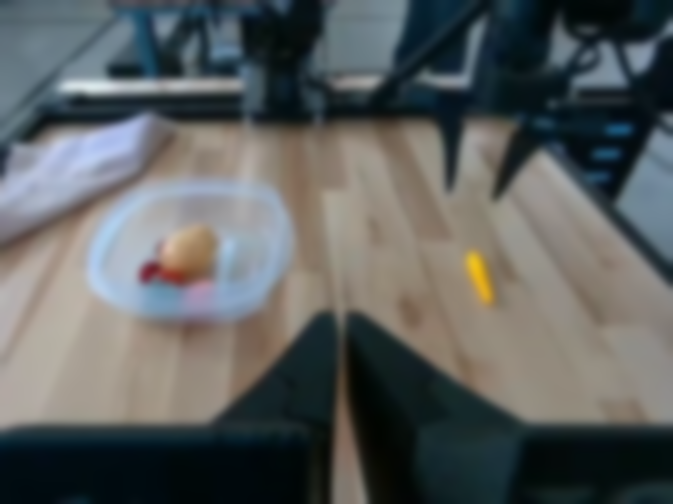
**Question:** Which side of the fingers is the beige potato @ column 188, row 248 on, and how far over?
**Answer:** Left by 11.6 cm

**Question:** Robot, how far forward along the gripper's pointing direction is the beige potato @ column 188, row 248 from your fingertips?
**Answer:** About 28.7 cm

